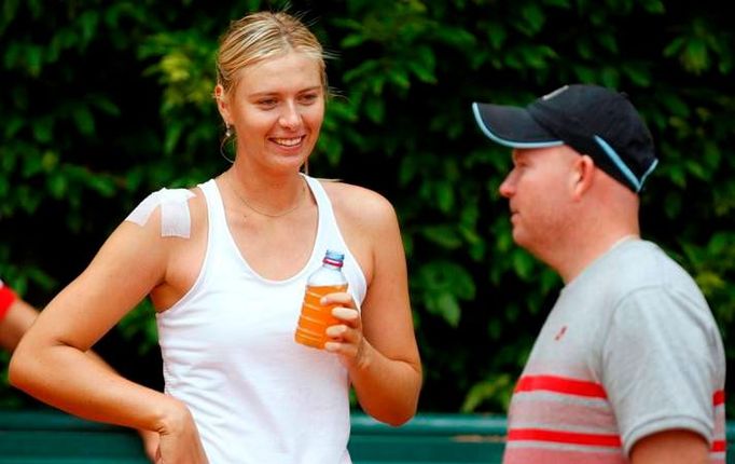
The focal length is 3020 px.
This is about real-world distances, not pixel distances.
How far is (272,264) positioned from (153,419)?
49 centimetres

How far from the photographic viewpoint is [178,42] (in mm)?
8937

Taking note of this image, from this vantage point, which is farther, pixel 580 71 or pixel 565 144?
pixel 580 71

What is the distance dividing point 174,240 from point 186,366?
254mm

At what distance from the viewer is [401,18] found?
8.91 m

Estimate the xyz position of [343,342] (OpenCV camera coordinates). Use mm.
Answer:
(-46, 208, 5684)

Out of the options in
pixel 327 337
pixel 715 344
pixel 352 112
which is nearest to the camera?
pixel 715 344

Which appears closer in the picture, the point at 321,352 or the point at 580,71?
the point at 321,352

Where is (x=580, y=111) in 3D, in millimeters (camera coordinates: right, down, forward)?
(342, -193, 4848)

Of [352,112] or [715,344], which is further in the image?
[352,112]

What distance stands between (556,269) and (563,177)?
184 millimetres

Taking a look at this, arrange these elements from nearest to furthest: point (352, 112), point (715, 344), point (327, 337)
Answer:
point (715, 344), point (327, 337), point (352, 112)

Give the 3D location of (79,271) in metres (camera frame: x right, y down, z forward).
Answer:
(-0.95, 0.13, 9.96)

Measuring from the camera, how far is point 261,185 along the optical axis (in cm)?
627

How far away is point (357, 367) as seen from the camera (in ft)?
19.6

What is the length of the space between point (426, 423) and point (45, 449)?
3.62 ft

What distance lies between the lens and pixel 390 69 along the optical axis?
29.5 ft

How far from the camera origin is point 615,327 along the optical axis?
14.7 ft

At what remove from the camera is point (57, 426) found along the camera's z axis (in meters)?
8.78

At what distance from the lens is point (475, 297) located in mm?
9742

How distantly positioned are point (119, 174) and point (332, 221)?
3494 millimetres

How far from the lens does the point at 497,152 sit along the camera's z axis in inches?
367

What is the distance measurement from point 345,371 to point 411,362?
29cm
